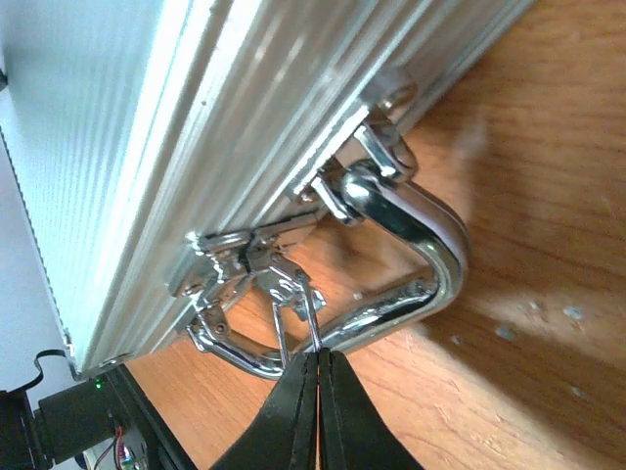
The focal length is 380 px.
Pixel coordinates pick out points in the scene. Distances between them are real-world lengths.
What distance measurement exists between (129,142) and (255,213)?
0.034 m

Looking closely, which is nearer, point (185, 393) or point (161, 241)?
point (161, 241)

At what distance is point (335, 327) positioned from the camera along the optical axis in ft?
0.368

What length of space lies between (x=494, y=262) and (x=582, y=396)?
31 millimetres

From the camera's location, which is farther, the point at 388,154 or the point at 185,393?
the point at 185,393

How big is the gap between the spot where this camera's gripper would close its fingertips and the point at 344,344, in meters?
0.016

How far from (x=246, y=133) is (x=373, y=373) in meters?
0.087

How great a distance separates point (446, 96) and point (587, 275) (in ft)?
0.151

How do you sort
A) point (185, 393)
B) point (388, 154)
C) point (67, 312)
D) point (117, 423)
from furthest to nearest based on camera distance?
point (117, 423) → point (185, 393) → point (67, 312) → point (388, 154)

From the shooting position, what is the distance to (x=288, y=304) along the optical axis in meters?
0.109

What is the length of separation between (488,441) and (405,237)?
6.0 cm

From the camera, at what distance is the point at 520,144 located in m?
0.076

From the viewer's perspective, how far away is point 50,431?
347 millimetres

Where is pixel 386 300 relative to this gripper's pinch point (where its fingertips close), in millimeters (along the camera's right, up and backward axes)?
(18, 16, -7)

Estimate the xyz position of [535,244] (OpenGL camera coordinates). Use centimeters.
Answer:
(4.5, -0.2, -7.7)

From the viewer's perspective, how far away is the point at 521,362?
0.275 ft

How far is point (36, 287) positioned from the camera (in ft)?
1.934

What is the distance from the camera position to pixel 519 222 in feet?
0.258

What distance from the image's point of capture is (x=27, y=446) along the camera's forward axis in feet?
1.099

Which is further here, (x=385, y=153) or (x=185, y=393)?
(x=185, y=393)

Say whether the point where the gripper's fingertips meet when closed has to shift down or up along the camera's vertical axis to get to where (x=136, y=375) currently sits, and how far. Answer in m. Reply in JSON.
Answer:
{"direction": "down", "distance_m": 0.089}

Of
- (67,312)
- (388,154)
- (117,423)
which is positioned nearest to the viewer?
(388,154)

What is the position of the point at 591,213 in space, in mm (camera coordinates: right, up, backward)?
(51, 4, -69)

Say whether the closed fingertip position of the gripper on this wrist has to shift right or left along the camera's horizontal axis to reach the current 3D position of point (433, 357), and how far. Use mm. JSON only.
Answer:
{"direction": "right", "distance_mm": 31}

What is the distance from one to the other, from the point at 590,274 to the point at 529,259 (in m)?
0.011

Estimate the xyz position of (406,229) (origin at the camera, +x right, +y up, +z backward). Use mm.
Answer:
(17, 1, -72)

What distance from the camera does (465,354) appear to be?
94 mm
